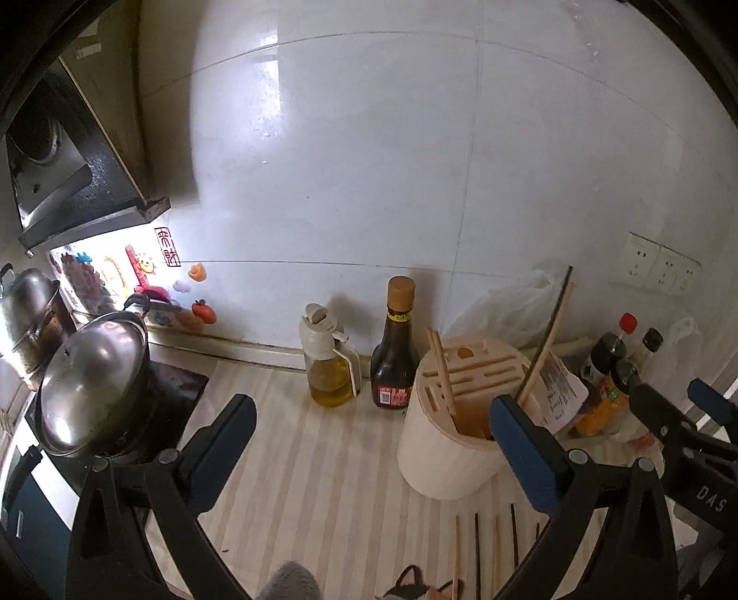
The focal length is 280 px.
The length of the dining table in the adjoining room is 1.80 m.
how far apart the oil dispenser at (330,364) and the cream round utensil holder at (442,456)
around 0.202 m
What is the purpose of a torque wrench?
Tightening fasteners to a specified torque
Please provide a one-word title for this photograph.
Kitchen
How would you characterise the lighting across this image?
Uneven, with a bright patch at left
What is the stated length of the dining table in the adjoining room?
The stated length of the dining table is 1.80 m.
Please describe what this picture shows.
The picture shows a countertop with a lidded pan on a stove, several bottles and a cream utensil holder against a tiled wall, with dark gripper jaws in the foreground.
